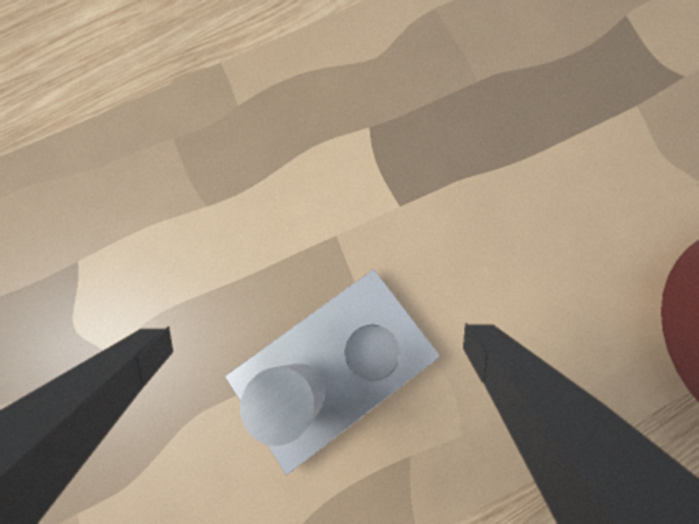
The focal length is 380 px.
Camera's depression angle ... 77 deg
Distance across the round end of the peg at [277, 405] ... 2.6 cm
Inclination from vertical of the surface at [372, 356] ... 90 deg
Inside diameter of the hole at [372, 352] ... 2.6 cm
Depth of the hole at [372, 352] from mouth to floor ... 1.0 cm
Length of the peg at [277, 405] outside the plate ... 4.3 cm
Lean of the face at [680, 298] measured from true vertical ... 0 deg
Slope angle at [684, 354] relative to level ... 90 deg
